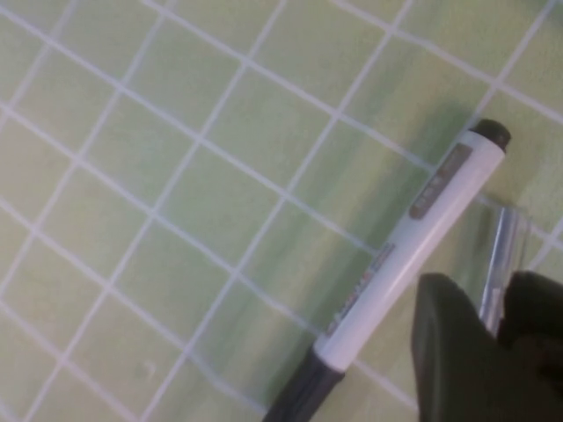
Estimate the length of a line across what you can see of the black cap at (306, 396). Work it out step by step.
Real span ≈ 1.5 cm
Edges: (287, 384), (320, 405)
Span in pixels = √((320 − 287)² + (405 − 384)²) = 39 px
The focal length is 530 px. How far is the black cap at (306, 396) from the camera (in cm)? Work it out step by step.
Depth = focal length × real span ÷ span in pixels = 530 × 1.5 ÷ 39 = 20.4 cm
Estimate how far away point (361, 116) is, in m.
0.225
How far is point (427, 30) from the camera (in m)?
0.221
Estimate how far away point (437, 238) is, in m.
0.202
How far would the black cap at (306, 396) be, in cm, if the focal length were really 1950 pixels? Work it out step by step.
Depth = focal length × real span ÷ span in pixels = 1950 × 1.5 ÷ 39 = 75.0 cm
